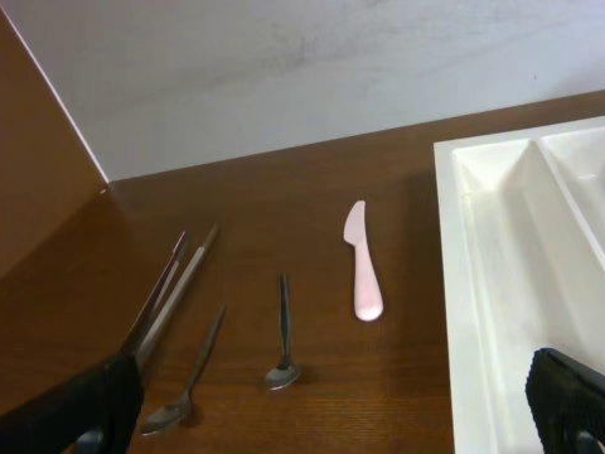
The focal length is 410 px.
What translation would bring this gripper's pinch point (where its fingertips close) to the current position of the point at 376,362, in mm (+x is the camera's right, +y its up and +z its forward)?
(43, -58, 180)

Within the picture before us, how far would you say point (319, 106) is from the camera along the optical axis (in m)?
0.578

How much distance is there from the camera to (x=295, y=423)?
10.18 inches

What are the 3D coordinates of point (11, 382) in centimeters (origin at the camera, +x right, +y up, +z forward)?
(-25.4, -13.7, 37.9)

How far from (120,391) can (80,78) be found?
0.680 meters

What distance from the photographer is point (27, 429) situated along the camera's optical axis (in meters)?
0.066

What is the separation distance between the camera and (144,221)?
0.567 m

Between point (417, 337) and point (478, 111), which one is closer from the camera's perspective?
point (417, 337)

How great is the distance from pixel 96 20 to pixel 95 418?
0.647 meters

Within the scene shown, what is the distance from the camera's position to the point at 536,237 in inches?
12.47

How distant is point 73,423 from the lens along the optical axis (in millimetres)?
76

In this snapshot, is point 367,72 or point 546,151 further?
point 367,72

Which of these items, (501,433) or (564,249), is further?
(564,249)

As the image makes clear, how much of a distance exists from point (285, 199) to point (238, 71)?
0.690 feet

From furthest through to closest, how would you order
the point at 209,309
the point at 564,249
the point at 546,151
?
1. the point at 209,309
2. the point at 546,151
3. the point at 564,249

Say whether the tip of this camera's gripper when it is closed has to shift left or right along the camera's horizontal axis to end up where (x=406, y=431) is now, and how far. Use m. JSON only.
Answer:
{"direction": "right", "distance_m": 0.053}

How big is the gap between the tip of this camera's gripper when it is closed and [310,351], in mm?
214

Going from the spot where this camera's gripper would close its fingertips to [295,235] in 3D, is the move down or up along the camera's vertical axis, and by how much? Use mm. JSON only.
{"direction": "up", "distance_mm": 25}

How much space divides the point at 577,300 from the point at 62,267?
550 millimetres

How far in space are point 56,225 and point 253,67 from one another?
0.377 m

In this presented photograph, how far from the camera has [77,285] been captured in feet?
1.586

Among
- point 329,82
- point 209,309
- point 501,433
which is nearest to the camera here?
point 501,433

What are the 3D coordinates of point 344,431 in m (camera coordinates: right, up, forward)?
(0.026, -0.123, 0.243)

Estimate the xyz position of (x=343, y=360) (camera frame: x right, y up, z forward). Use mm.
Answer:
(29, -93, 286)

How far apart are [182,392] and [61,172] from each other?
49.9 centimetres

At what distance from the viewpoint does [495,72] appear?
0.499 metres

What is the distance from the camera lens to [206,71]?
1.930 ft
